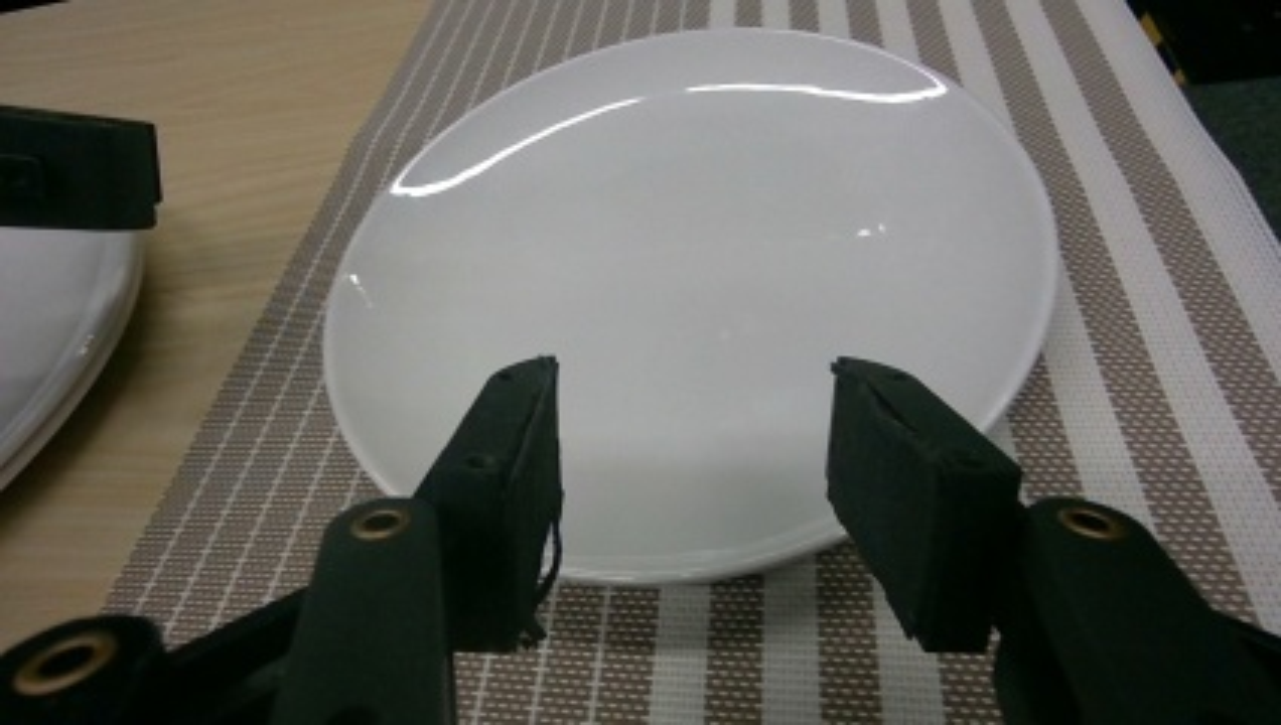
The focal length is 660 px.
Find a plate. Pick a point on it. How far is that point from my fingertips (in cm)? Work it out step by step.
Where the fingertips would meet: pixel (691, 400), depth ≈ 11.2 cm
Plate: pixel (735, 203), depth ≈ 21.2 cm
Ahead = object depth − fingertip depth = 21.2 − 11.2 = 10.0 cm
Right of the fingertips ≈ 2.2 cm
Down from the fingertips ≈ -5.7 cm
Distance = √(ahead² + right² + down²) = √(10.0² + 2.2² + (-5.7)²) = 11.7 cm
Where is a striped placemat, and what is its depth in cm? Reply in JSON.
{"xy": [1140, 427], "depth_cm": 14.7}
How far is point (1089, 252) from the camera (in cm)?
17.7
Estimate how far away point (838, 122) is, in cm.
21.9
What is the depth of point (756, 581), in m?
0.14
